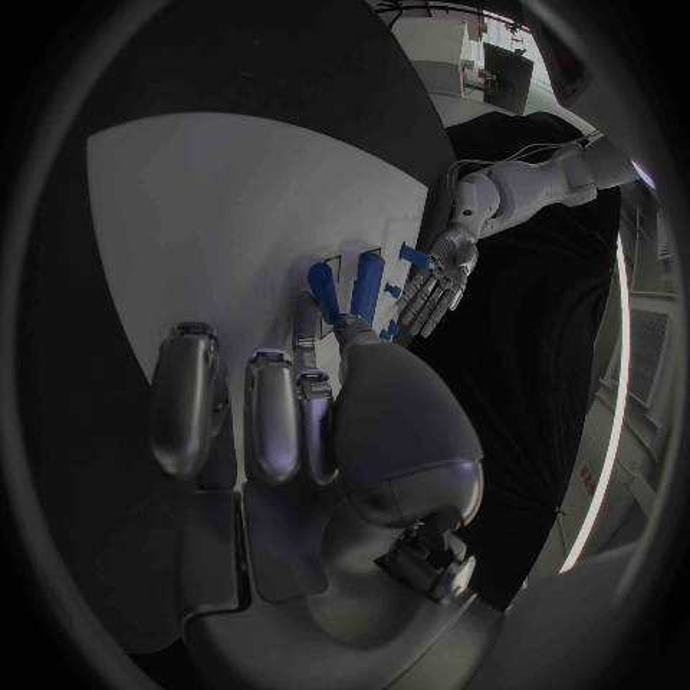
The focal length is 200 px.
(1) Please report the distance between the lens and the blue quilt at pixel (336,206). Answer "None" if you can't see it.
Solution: None
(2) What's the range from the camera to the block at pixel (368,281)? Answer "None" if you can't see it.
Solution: 18.2 centimeters
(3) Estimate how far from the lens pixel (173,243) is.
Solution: 6.7 centimeters
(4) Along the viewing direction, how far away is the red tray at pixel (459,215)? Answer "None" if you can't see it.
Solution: None
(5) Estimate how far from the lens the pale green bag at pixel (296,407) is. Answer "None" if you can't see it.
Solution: None
